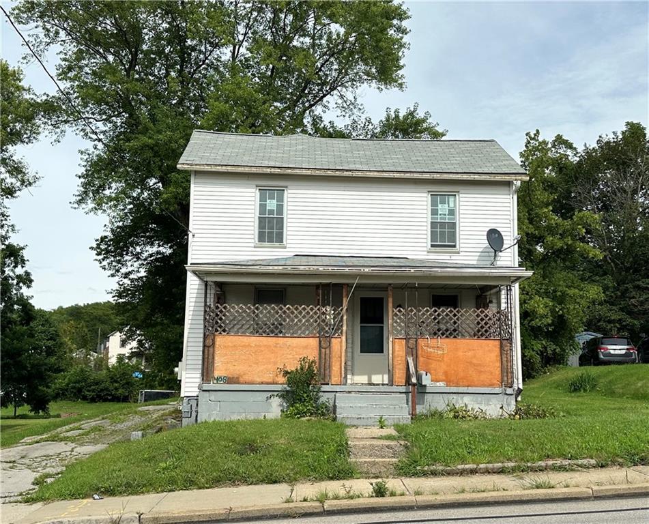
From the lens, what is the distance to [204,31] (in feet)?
90.8

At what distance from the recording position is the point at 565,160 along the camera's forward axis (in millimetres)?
39250

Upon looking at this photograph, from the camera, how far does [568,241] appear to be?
85.5 ft

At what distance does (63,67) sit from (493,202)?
22563mm

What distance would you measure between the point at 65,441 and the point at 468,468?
975 cm

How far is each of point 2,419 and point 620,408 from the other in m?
24.8

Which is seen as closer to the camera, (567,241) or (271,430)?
(271,430)

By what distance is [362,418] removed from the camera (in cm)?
1123

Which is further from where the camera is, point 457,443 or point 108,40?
point 108,40

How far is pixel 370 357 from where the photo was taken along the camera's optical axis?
14.6m

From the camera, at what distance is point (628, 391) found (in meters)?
16.0

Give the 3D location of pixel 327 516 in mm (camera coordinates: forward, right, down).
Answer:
(7113, 33, 3108)

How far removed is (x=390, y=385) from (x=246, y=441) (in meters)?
3.86

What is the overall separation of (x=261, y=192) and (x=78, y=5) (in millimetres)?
18282

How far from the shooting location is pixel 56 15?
89.3ft

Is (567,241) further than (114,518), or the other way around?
(567,241)

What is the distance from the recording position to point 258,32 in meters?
29.9

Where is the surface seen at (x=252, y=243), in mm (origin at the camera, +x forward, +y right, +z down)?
(15070, -1868, -467)

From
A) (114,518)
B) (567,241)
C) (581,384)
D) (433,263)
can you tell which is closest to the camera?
(114,518)

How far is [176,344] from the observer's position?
25125 mm

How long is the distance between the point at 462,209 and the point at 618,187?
27.3 m

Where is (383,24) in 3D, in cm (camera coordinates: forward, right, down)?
(2856, 291, -1164)

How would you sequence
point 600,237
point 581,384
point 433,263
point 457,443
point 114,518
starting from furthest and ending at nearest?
point 600,237 → point 581,384 → point 433,263 → point 457,443 → point 114,518
